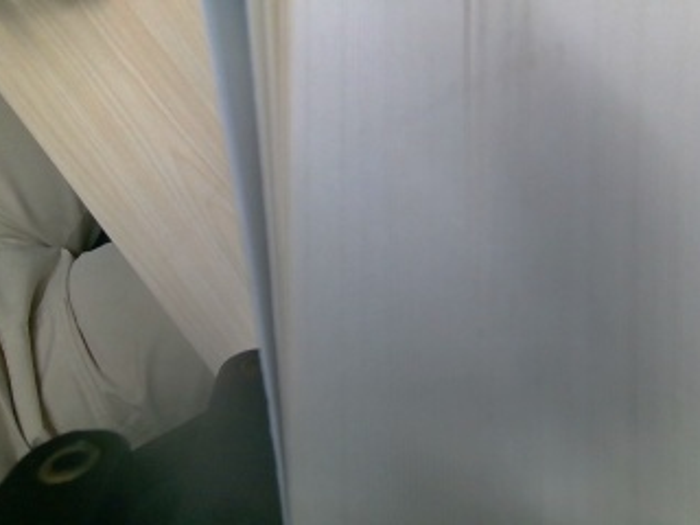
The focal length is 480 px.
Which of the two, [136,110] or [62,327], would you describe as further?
[62,327]

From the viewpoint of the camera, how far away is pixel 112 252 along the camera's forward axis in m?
0.461

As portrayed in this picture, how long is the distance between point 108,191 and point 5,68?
11.0cm

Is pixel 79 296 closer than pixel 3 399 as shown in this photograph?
No

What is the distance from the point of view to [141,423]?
0.423 metres

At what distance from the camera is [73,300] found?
0.428 metres

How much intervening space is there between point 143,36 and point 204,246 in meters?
0.147

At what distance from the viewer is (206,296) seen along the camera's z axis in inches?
13.05

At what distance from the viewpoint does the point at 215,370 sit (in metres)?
0.335

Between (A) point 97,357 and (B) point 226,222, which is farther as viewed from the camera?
(A) point 97,357

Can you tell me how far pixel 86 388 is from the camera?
0.406m

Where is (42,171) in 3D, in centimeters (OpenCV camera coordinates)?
(-27.8, -8.3, 44.6)

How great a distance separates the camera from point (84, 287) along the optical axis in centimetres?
43.4

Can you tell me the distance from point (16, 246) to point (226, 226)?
0.807 ft

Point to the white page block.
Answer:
(504, 261)

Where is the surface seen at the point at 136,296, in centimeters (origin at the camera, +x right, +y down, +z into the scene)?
(-18.2, 2.9, 41.8)

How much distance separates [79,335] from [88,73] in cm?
21.1

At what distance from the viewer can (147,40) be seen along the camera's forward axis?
12.81 inches
